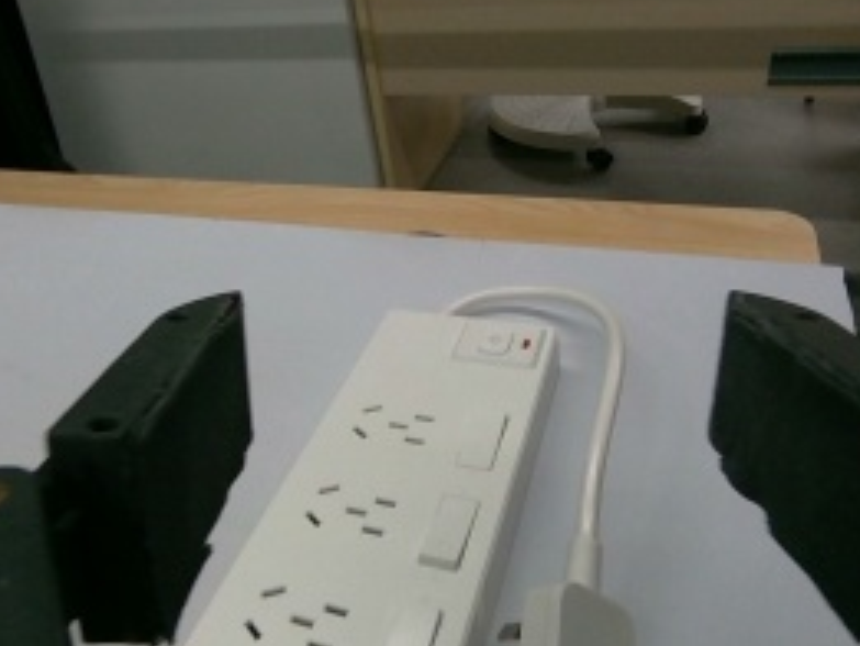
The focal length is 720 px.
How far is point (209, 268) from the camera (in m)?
0.464
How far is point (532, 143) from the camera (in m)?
1.904
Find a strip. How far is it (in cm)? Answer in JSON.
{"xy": [383, 538], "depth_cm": 24.6}
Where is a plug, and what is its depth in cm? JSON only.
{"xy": [571, 637], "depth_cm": 19.9}
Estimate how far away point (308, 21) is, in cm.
152.1
